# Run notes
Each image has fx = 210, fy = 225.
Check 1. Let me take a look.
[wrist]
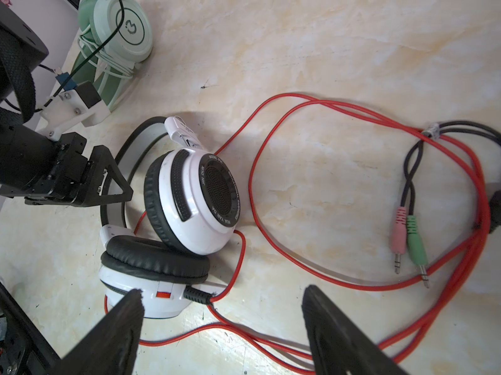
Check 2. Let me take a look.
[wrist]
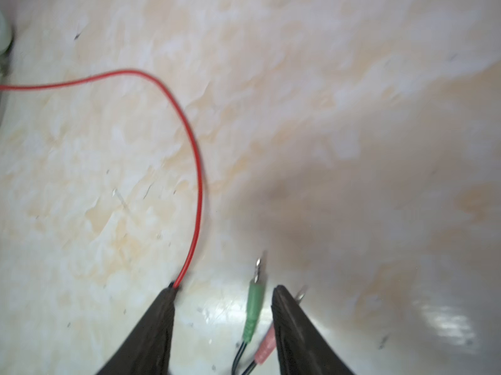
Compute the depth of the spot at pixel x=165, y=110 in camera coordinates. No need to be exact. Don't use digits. Sixteen centimetres
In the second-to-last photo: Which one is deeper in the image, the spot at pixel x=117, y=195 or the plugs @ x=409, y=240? The spot at pixel x=117, y=195
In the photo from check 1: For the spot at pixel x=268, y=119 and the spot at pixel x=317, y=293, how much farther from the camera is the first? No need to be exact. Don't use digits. Sixteen centimetres
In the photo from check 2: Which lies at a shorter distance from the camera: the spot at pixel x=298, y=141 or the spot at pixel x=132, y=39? The spot at pixel x=298, y=141
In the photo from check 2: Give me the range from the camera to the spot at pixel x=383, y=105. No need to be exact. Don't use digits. Twelve centimetres
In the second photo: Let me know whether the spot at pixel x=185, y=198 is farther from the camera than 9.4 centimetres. Yes
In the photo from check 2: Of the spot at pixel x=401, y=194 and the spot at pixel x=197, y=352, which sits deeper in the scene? The spot at pixel x=197, y=352
